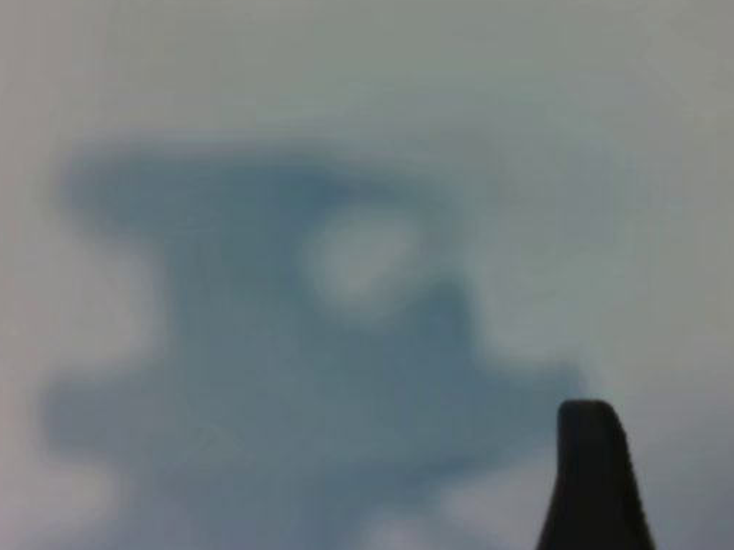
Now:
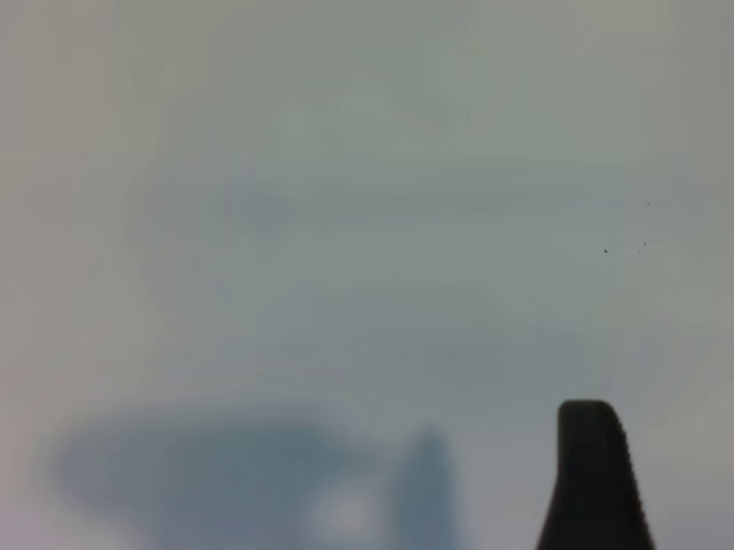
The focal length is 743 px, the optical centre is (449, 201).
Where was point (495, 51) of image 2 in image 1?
out of view
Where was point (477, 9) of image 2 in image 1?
out of view
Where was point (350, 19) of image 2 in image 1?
out of view
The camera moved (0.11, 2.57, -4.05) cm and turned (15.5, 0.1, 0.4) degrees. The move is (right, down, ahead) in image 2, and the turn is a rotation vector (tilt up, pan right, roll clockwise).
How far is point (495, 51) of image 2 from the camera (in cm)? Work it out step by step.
Same point in image 1: out of view, so can't triangulate
Depth ≈ 38.8 cm
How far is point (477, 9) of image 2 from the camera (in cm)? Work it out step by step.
Same point in image 1: out of view, so can't triangulate
Depth ≈ 39.9 cm
